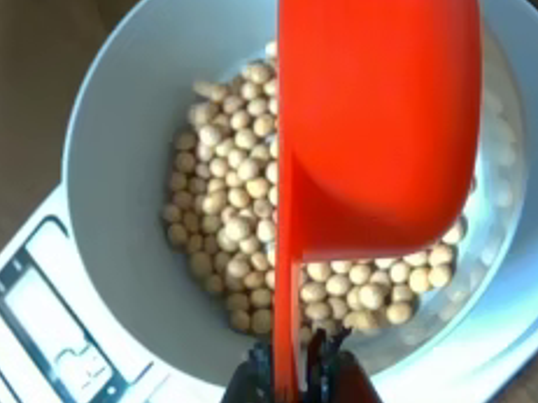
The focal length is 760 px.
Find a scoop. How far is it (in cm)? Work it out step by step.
Location: (380, 12)
Edge pixels: (280, 152), (474, 154)
Apparent span = sqrt((474 - 280)^2 + (154 - 152)^2) = 194 px
True span: about 2.7 cm
Distance from the camera = focal length * true span / apparent span = 760 * 2.7 / 194 = 10.6 cm
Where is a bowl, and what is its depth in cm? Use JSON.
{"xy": [194, 33], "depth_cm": 22.4}
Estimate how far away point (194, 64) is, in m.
0.231
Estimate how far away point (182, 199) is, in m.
0.233
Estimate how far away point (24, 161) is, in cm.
31.0
